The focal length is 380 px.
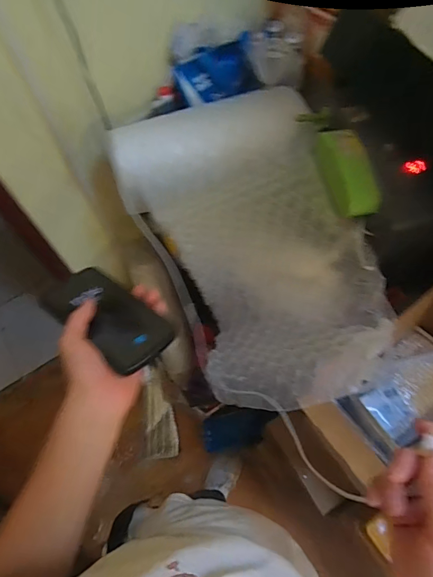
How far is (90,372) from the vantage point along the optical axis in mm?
375

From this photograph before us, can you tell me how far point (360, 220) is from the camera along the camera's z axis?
2.078ft

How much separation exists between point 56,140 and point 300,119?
555 millimetres

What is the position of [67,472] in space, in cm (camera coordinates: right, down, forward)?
(-14.0, 17.3, 35.3)

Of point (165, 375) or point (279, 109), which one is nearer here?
point (279, 109)

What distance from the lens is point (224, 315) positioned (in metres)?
0.770

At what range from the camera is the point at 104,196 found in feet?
3.443

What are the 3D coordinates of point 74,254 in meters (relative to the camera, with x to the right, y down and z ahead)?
(-0.413, -0.098, 1.091)

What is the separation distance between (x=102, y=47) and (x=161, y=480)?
125.2 cm

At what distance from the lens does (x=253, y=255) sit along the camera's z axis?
2.436ft

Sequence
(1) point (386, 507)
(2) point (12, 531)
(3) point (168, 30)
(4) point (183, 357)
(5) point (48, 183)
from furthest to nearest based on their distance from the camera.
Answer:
(4) point (183, 357), (5) point (48, 183), (3) point (168, 30), (2) point (12, 531), (1) point (386, 507)

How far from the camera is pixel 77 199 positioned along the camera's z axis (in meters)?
1.007

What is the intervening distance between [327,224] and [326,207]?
2.9 cm

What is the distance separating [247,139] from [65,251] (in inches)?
24.14

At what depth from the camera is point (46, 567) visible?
0.326 meters

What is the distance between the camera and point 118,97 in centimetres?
81.4

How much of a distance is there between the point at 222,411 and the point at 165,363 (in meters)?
0.242

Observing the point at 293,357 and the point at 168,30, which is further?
the point at 168,30

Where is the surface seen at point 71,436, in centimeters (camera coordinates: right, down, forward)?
(-13.9, 14.2, 36.0)

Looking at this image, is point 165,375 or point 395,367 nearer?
point 395,367

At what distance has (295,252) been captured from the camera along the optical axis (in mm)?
719

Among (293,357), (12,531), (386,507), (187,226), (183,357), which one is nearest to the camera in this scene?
(386,507)

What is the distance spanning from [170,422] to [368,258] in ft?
3.374
